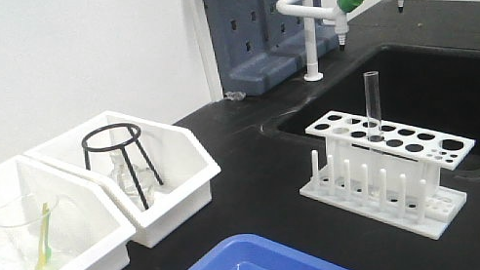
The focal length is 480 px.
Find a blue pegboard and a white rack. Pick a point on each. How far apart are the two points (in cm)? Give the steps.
Blue pegboard: pixel (258, 40), depth ≈ 109.8 cm
White rack: pixel (383, 180), depth ≈ 63.0 cm
Gap in the image plane ≈ 40.0 cm
Depth gap = 109.8 − 63.0 = 46.8 cm
Total distance = √(gap in the image plane² + depth gap²) = √(40.0² + 46.8²) = 61.6 cm
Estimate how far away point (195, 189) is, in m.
0.672
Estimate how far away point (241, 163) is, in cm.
82.9
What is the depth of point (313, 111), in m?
1.024
